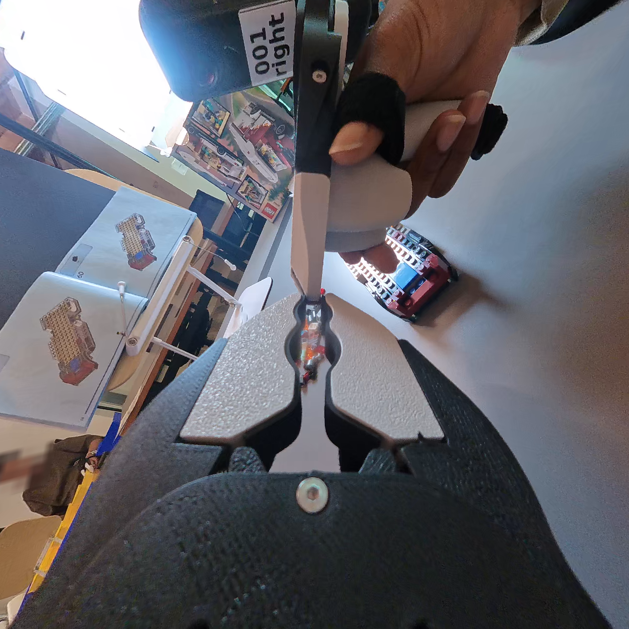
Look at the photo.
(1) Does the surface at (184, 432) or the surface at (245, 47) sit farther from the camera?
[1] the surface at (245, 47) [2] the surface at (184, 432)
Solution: [1] the surface at (245, 47)
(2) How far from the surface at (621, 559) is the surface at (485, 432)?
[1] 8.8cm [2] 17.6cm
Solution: [1] 8.8cm
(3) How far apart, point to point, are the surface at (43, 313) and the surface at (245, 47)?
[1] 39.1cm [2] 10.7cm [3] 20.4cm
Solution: [1] 39.1cm
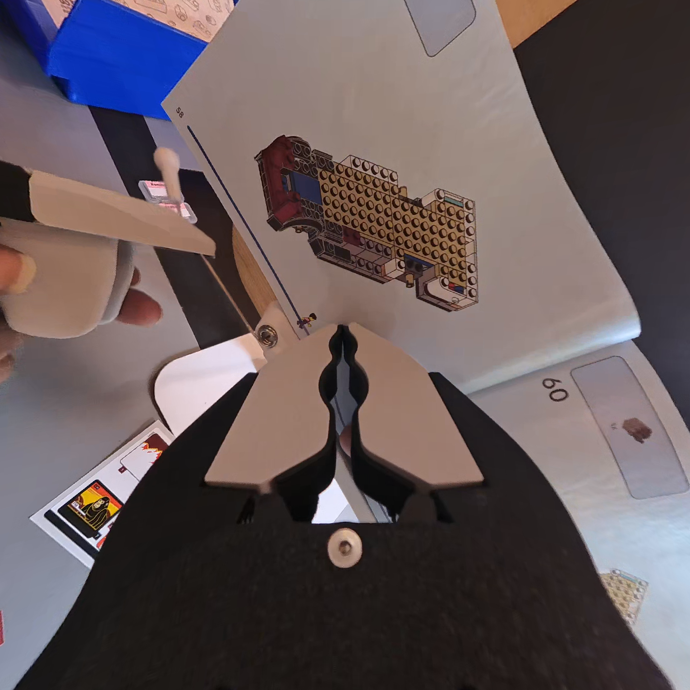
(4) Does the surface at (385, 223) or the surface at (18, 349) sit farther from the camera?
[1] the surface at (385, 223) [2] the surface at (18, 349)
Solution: [2] the surface at (18, 349)
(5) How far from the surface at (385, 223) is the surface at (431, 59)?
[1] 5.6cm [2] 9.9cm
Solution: [1] 5.6cm
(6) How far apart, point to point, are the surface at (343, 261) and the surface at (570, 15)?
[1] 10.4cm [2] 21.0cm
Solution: [1] 10.4cm
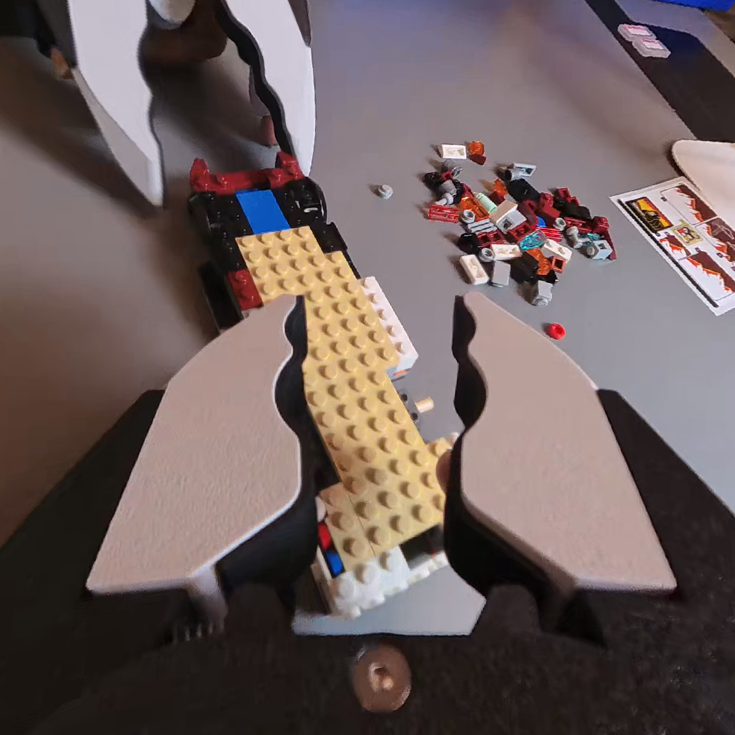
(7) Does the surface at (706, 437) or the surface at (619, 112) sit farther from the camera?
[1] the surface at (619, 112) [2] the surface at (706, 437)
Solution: [1] the surface at (619, 112)
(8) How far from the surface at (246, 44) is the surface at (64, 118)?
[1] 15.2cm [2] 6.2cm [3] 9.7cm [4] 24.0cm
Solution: [3] 9.7cm
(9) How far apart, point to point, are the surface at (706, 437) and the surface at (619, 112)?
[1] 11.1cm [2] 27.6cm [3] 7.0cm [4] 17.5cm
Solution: [2] 27.6cm
